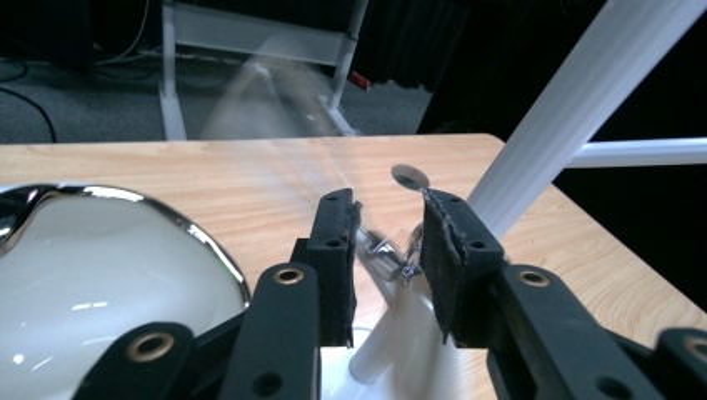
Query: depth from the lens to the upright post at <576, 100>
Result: Roughly 10.5 cm.
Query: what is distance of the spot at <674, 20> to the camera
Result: Roughly 8.8 cm.
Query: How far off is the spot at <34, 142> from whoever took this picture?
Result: Roughly 116.0 cm.
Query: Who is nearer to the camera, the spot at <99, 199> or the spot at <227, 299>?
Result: The spot at <99, 199>.
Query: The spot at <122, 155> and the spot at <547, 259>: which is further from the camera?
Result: The spot at <547, 259>.
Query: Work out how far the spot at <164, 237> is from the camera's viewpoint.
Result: Roughly 16.5 cm.
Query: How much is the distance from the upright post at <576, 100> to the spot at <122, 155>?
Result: Roughly 34.2 cm.
